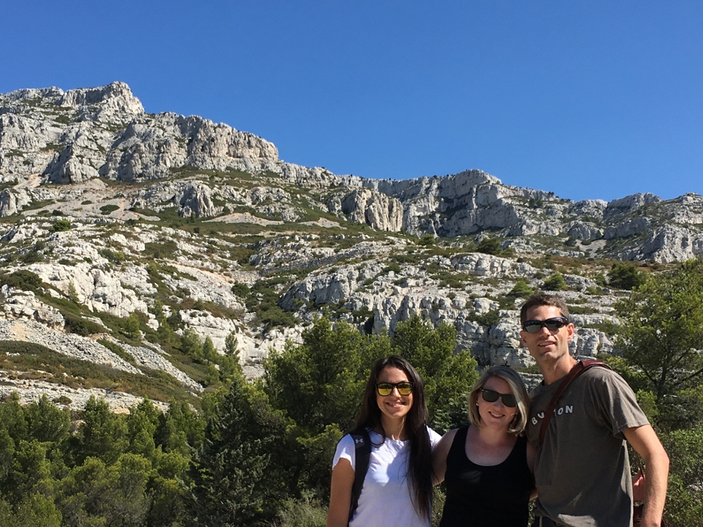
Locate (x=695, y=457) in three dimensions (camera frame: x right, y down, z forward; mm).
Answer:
(5147, 2955, 11230)

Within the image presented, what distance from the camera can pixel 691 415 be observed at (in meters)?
17.7

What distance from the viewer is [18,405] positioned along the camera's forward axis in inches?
1318

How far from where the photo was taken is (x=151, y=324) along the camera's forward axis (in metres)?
64.7

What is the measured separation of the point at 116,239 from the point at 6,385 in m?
39.0

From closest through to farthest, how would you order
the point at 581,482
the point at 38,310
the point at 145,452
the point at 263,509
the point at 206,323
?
the point at 581,482 < the point at 263,509 < the point at 145,452 < the point at 38,310 < the point at 206,323

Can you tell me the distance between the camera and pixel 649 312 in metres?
19.4

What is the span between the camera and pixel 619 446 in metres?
2.67

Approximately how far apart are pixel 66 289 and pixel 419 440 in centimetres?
6247

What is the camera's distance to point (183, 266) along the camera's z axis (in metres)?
78.5

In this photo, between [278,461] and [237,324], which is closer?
[278,461]

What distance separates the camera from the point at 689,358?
18.8m

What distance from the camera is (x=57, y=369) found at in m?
45.3

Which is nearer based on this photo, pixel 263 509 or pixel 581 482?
pixel 581 482

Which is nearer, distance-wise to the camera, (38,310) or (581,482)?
(581,482)

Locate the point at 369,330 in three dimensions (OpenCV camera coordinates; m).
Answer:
(1.47, 5.95, 63.96)

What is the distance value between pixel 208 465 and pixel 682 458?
10.2 metres

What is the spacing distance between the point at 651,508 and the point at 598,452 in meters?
0.25

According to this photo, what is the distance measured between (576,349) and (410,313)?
15.7 metres

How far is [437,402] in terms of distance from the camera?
59.3ft

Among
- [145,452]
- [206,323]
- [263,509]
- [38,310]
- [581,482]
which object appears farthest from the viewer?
[206,323]

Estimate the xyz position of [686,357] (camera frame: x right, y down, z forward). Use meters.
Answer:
(8.27, 2.41, 18.81)

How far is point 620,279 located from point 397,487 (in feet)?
229
